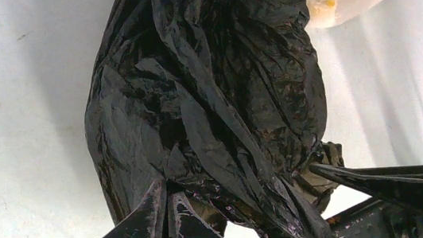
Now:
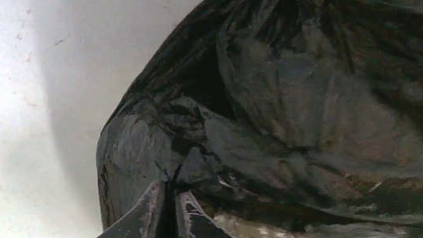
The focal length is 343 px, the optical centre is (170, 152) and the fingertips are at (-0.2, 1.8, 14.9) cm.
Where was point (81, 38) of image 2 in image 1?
[46, 32]
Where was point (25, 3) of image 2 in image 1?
out of view
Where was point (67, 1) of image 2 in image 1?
out of view
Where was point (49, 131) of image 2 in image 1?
[18, 130]
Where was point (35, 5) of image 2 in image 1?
out of view
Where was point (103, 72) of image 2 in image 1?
[70, 66]
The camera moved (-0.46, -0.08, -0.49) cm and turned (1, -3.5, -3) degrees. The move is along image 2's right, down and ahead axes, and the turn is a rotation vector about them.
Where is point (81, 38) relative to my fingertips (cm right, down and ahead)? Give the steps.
In image 1: (46, 32)
Lens distortion: small
Corrected for the turn = (46, 32) rotated by (-1, 3.5, 3) degrees = (76, 35)
Shift in x = 76 - 81 = -5 px, too small to triangulate
Estimated depth ≈ 32.1 cm
Right of the camera = (x - centre x) × depth / focal length = (81 - 170) × 32.1 / 343 = -8.3 cm
Down from the camera = (y - centre y) × depth / focal length = (38 - 152) × 32.1 / 343 = -10.7 cm
Offset = (right, down, depth) - fingertips = (-8.3, -10.7, 32.1) - (-0.2, 1.8, 14.9) = (-8.1, -12.5, 17.2) cm
Between the fingers? no
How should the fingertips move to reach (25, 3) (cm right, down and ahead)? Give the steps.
In image 1: out of view, so can't triangulate
Estimated depth ≈ 30.8 cm
Right of the camera ≈ -13.2 cm
Down from the camera ≈ -13.5 cm
Offset = (right, down, depth) - fingertips = (-13.2, -13.5, 30.8) - (-0.2, 1.8, 14.9) = (-13.0, -15.3, 15.9) cm
Between the fingers? no
